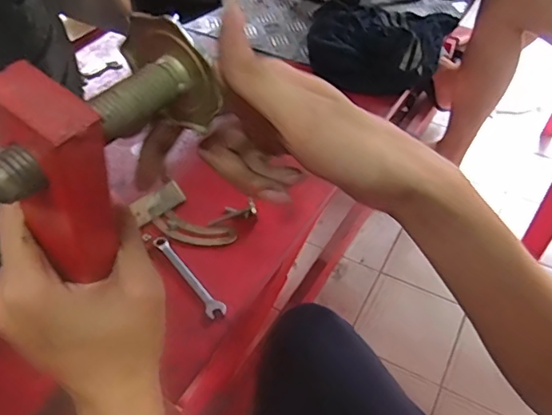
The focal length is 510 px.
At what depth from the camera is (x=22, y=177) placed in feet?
0.576

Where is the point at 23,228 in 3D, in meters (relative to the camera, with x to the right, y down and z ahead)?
(-0.114, 0.009, 0.232)

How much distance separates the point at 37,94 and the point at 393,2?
3.480 feet

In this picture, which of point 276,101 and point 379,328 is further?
point 379,328

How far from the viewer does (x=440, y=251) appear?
0.922 ft

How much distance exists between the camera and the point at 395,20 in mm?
909

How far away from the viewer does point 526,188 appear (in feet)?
4.652

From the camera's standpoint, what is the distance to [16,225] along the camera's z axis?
0.231m

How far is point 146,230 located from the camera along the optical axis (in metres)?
0.637

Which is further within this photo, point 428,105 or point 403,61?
point 428,105

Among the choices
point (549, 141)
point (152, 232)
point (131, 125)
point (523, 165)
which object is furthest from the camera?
point (549, 141)

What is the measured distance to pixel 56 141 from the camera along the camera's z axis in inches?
6.41

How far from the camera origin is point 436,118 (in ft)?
4.980

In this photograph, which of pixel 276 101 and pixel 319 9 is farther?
pixel 319 9

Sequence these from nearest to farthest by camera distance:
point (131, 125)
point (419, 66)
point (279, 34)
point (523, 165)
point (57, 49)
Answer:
point (131, 125) < point (57, 49) < point (419, 66) < point (279, 34) < point (523, 165)

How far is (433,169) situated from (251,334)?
36.70 inches

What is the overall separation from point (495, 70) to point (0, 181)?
3.812ft

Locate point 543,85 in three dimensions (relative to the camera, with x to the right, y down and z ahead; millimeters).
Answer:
(821, -375, 1566)

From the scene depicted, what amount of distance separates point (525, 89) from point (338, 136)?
1607 mm

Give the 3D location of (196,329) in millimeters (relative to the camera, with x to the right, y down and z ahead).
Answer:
(-84, 129, 541)

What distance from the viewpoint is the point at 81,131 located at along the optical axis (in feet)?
0.546

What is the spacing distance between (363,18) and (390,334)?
2.042ft

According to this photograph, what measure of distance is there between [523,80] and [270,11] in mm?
935
